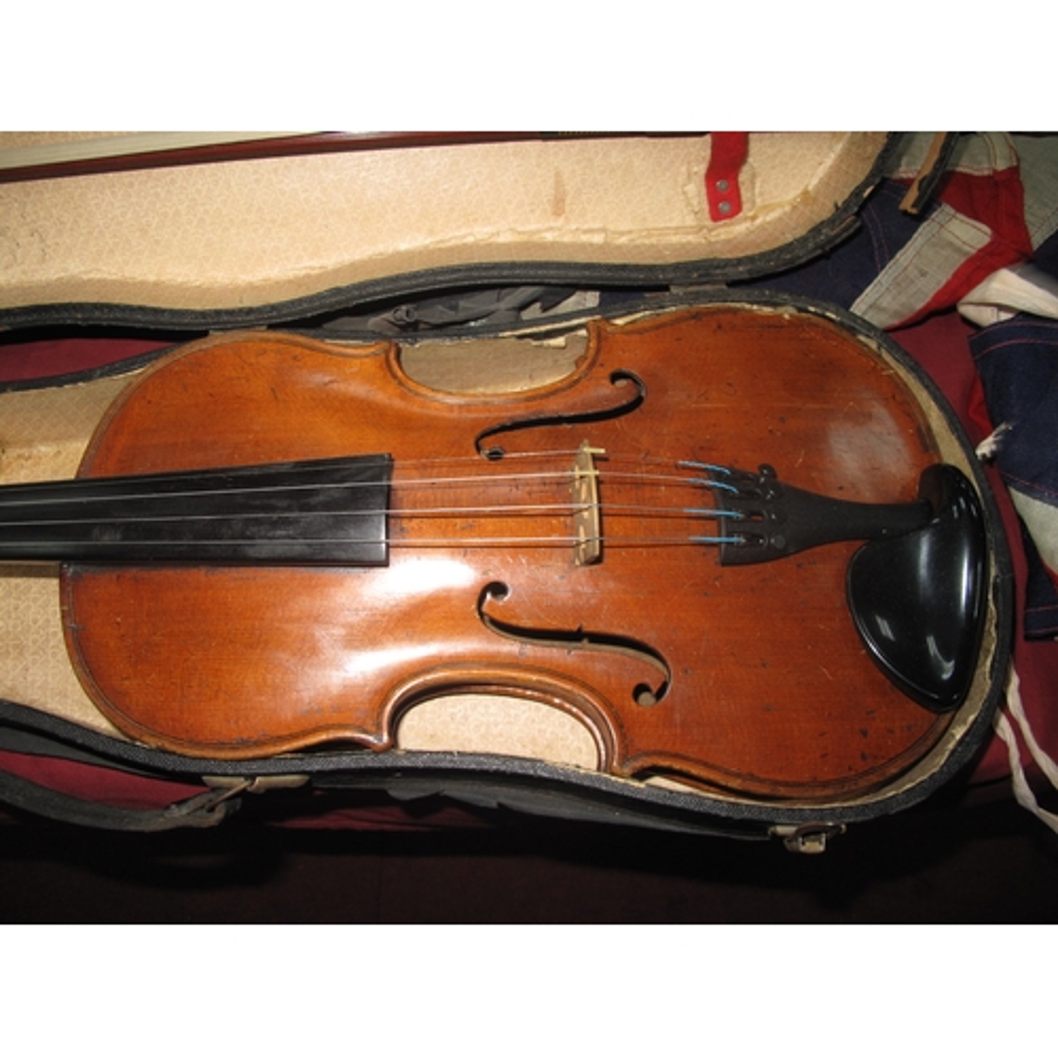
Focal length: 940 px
The real width of the red strap is roughly 0.015 metres.
From the image, the width of the black chinrest @ column 927, row 595 is estimated at 0.052 metres.
A string stretched from the violin f-hole @ column 580, row 644 to the red strap @ column 724, row 174 would measure 0.228 metres.
The overall length of the violin bridge works out to 0.047 metres.
The nearer to the camera, of the red strap and the violin bridge, is the violin bridge.
